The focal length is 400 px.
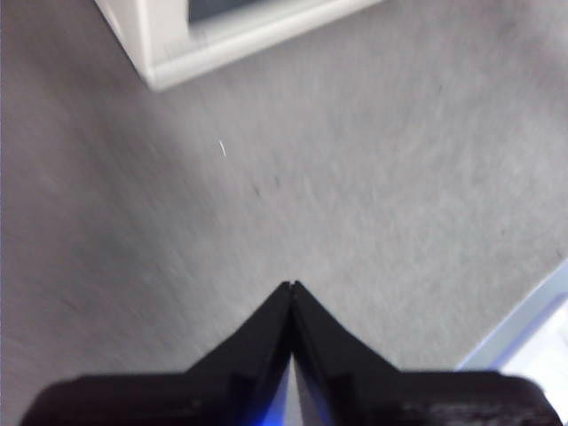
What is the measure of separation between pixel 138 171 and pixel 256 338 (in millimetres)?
345

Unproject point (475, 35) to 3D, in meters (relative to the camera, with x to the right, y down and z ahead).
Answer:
(0.259, -0.251, 0.568)

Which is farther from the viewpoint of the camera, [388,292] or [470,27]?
[470,27]

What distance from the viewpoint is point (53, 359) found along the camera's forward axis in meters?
0.334

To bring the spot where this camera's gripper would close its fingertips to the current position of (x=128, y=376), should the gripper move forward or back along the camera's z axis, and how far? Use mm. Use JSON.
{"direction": "back", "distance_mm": 65}

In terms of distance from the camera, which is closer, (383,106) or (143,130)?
(143,130)

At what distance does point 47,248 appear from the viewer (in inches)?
14.11

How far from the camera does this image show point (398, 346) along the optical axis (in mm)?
409

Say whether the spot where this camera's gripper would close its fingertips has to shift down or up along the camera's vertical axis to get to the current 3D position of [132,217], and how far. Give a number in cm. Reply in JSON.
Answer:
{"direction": "up", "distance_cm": 2.5}

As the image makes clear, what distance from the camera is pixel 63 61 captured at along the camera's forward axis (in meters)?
0.413

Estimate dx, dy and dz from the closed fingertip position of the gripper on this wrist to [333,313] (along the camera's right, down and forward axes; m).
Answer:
(0.042, 0.071, 0.281)

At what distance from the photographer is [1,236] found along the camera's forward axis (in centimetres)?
35.2

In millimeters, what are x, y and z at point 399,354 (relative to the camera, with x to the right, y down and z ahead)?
(110, 142, 407)

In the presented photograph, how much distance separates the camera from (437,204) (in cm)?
47.3

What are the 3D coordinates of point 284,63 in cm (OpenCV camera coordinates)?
(-0.7, -17.6, 47.4)

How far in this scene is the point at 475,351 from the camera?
16.87 inches

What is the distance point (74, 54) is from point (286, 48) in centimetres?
22.8

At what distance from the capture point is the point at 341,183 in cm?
45.0

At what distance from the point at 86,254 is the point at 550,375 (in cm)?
49.3

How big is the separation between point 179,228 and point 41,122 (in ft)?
0.548

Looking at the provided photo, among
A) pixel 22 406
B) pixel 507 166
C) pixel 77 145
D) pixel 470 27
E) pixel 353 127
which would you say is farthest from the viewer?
pixel 470 27

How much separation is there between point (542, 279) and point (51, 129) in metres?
0.557

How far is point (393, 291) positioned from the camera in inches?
16.79

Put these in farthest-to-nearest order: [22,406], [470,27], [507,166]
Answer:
[470,27]
[507,166]
[22,406]

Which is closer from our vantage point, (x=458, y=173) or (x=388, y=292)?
(x=388, y=292)

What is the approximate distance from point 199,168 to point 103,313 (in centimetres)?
16.3

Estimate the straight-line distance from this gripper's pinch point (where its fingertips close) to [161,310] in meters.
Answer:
0.276
